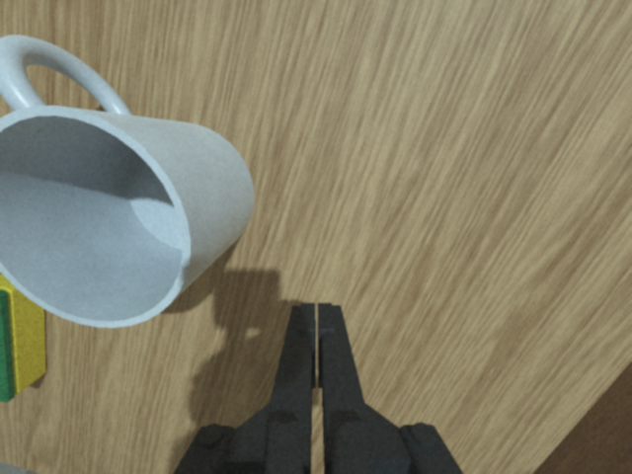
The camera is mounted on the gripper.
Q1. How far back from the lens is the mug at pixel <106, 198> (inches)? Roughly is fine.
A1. Around 6 in.

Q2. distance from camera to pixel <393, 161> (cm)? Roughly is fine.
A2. Around 17 cm.

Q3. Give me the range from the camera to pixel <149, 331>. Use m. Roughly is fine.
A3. Around 0.22 m.

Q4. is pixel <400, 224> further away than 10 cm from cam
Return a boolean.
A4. True

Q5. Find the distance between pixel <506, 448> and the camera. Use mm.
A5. Around 229 mm.

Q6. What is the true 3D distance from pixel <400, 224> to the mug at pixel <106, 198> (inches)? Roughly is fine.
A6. Around 7 in.

